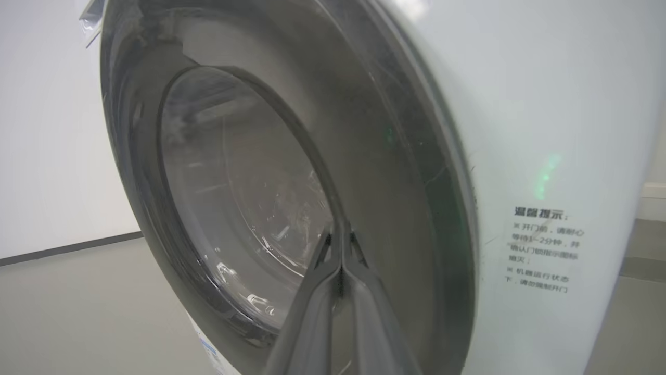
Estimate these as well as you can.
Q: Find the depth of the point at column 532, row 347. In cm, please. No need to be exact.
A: 16 cm
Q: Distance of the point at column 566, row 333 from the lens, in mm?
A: 145 mm
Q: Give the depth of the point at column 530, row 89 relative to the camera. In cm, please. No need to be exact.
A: 12 cm
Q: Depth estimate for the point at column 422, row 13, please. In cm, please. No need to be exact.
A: 13 cm
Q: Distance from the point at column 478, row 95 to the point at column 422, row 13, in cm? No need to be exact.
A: 5 cm
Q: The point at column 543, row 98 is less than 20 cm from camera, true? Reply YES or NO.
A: YES
